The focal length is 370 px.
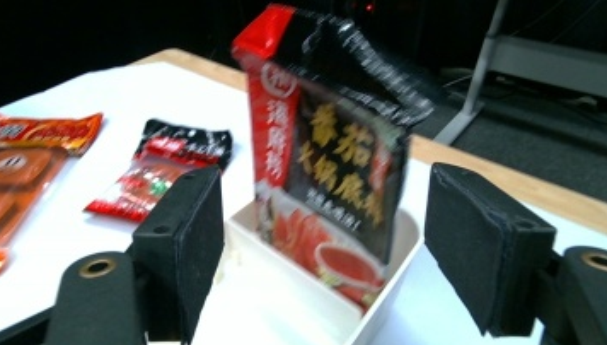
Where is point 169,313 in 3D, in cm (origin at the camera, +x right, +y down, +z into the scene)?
(-2.5, 2.6, 7.0)

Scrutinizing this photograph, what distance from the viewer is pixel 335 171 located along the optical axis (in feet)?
0.71

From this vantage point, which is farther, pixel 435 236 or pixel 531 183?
pixel 531 183

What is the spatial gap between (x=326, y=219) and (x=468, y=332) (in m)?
0.15

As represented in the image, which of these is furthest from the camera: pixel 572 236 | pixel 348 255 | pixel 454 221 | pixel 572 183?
pixel 572 183

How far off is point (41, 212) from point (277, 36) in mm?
329

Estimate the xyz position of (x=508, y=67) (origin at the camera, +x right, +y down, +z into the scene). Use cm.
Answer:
(86.4, -44.3, 156.3)

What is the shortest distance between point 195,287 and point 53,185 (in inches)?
16.49

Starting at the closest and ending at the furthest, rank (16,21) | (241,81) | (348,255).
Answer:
(348,255), (241,81), (16,21)

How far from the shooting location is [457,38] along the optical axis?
6.458 ft

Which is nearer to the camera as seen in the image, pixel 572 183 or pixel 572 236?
pixel 572 236

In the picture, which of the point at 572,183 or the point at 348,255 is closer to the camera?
the point at 348,255

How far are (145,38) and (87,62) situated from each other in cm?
25.1

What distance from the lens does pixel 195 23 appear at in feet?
5.20

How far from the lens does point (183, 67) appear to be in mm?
670

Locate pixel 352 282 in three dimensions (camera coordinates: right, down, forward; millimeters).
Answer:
(29, 67, 229)

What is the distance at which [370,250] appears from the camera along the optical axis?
8.23 inches

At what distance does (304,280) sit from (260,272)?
0.06 meters

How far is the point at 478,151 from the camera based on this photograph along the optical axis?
157.2 centimetres

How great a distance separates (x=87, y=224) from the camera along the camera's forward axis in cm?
36.4

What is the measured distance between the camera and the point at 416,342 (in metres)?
0.28

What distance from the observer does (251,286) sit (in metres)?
0.31

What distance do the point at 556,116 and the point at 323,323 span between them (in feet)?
6.44
